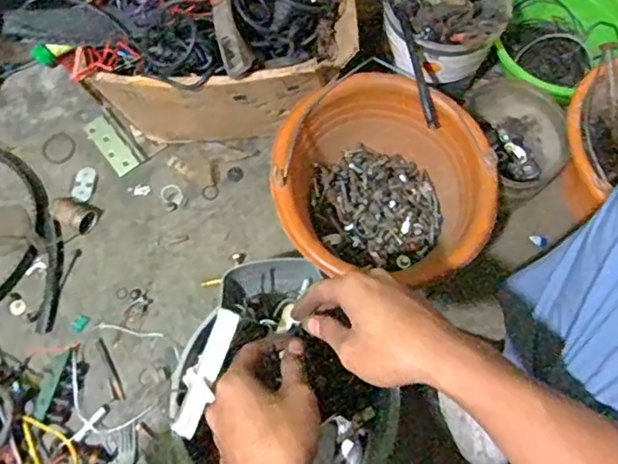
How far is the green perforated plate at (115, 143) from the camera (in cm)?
82.7
